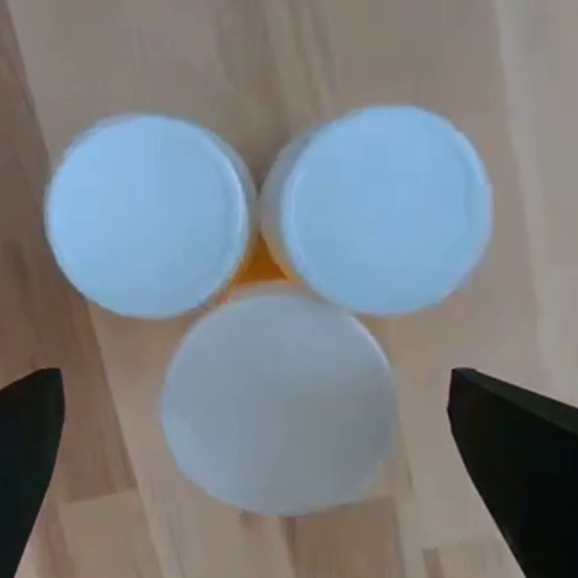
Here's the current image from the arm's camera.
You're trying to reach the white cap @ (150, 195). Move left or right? left
